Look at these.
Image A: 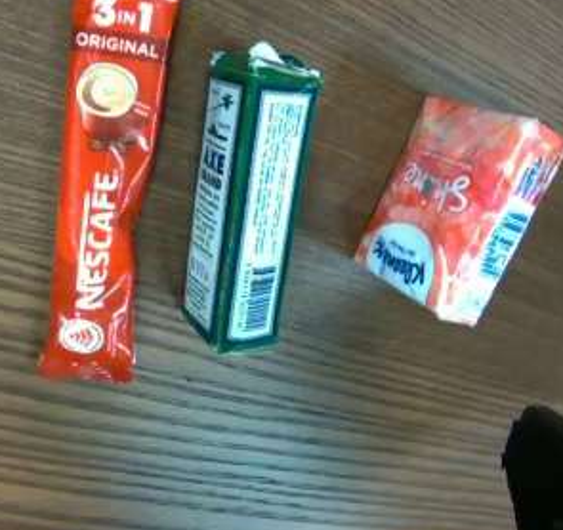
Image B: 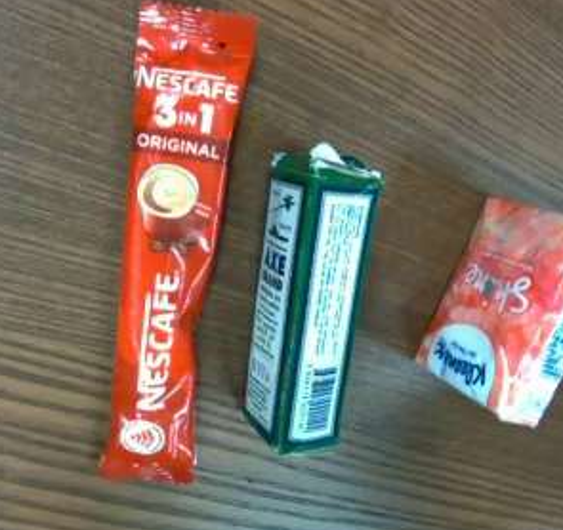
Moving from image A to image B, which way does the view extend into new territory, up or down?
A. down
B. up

B. up

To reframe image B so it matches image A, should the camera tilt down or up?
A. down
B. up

A. down

